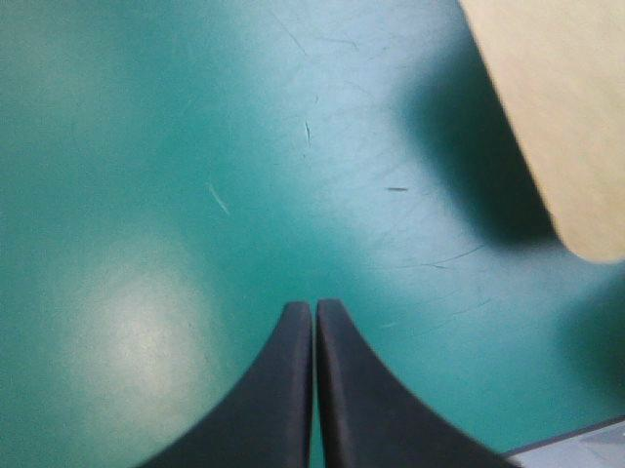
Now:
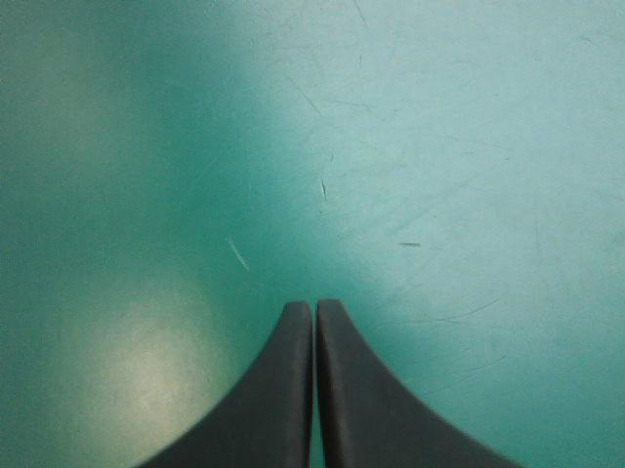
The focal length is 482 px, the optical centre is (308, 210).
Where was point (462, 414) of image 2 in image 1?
[444, 358]
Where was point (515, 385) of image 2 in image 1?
[498, 329]
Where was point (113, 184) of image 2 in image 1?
[86, 125]
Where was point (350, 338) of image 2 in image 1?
on the gripper
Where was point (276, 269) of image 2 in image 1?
[259, 214]
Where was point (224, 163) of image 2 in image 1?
[202, 103]
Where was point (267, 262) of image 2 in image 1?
[248, 207]
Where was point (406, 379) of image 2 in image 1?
[390, 324]
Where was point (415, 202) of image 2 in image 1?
[402, 145]
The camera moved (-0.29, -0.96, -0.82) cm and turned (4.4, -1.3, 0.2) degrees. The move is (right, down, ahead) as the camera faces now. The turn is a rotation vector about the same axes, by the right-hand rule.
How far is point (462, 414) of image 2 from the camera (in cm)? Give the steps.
Match in image 1: (444, 358)
Lens distortion: small
Corrected for the turn = (444, 358) rotated by (-4.4, 1.3, -0.2) degrees = (460, 400)
Disparity in y = 400 - 414 = -14 px
Pixels from centre = 400 - 210 = 190 px
Depth = (focal length · move down - pixels from centre · move ahead) / disparity = (482 · (-0.96) - 190 · (-0.82)) / (-14) = (-462.72 - (-155.8)) / (-14) = -306.92 / (-14) = 21.9 cm
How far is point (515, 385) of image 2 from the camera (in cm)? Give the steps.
Match in image 1: (498, 329)
Lens distortion: small
Corrected for the turn = (498, 329) rotated by (-4.4, 1.3, -0.2) degrees = (516, 370)
Disparity in y = 370 - 385 = -15 px
Pixels from centre = 370 - 210 = 160 px
Depth = (focal length · move down - pixels from centre · move ahead) / disparity = (482 · (-0.96) - 160 · (-0.82)) / (-15) = (-462.72 - (-131.2)) / (-15) = -331.52 / (-15) = 22.1 cm
